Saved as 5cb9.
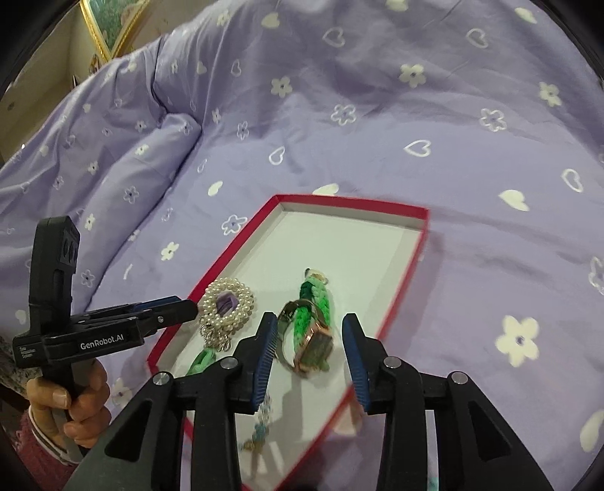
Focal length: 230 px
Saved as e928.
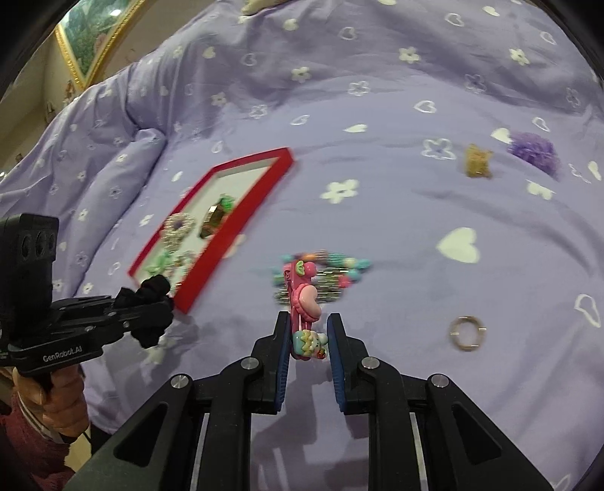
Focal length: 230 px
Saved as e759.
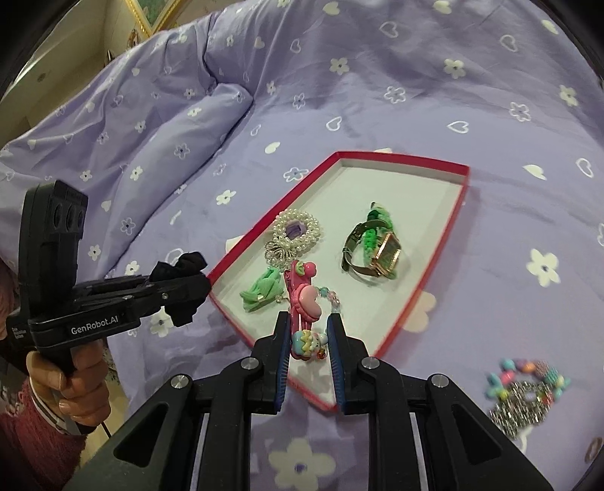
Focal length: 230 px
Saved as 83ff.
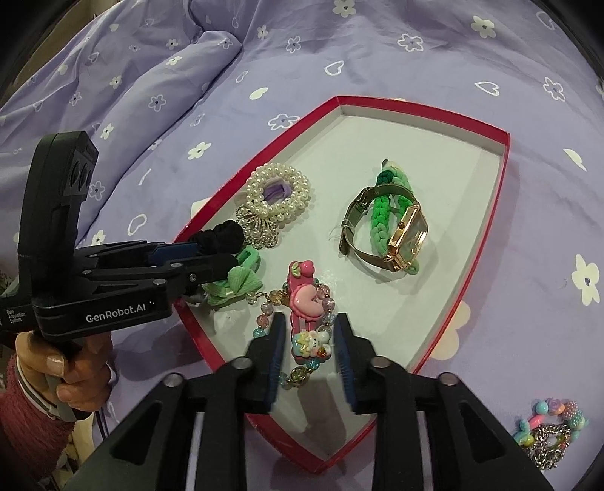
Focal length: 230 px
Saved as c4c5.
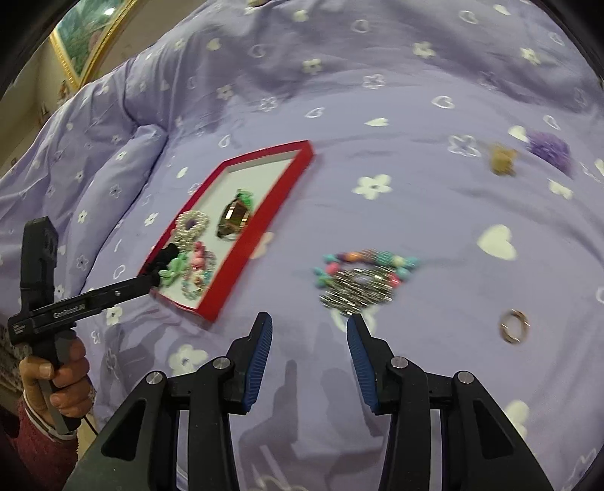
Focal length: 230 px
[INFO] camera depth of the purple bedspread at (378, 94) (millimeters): 344
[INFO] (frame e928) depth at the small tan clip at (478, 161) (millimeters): 189
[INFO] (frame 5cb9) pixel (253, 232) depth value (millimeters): 305
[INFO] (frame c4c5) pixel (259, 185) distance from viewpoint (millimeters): 348
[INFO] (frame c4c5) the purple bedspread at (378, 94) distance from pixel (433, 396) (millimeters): 464
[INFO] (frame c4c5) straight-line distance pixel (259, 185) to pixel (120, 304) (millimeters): 311
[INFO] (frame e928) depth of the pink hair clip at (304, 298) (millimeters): 124
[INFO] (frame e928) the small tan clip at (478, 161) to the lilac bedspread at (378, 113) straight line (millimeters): 212
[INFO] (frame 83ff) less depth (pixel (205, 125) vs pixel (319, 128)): pixel (319, 128)
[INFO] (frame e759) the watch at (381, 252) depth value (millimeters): 185
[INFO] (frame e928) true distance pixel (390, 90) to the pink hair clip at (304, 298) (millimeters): 444
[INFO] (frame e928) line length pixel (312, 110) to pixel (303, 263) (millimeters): 408
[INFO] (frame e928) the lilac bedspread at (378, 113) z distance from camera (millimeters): 331
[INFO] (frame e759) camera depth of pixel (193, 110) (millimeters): 527
